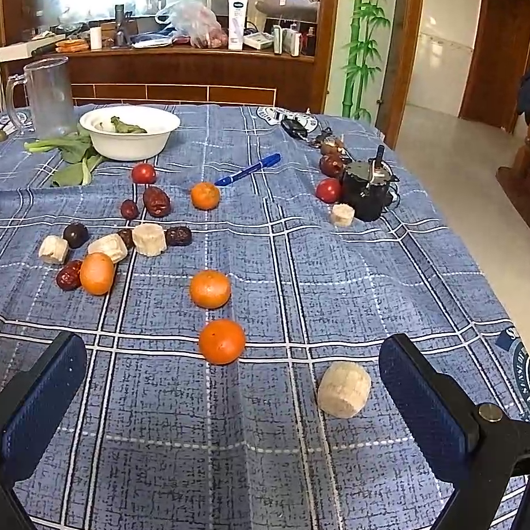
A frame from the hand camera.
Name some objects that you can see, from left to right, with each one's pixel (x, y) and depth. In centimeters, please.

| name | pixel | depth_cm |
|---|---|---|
| clear plastic pitcher | [48, 86] | 48.8 |
| peeled banana piece | [53, 249] | 30.3 |
| dried red date | [67, 278] | 28.7 |
| green leafy vegetable | [77, 150] | 49.5 |
| peeled banana piece | [112, 245] | 31.0 |
| dried red date | [129, 210] | 37.8 |
| red cherry tomato | [142, 173] | 43.9 |
| peeled banana piece | [149, 239] | 33.1 |
| dried red date | [157, 203] | 38.0 |
| white bowl | [159, 124] | 53.6 |
| dried red date | [181, 236] | 34.6 |
| red cherry tomato | [328, 190] | 42.0 |
| dried red date | [331, 165] | 48.0 |
| peeled banana piece | [344, 390] | 19.6 |

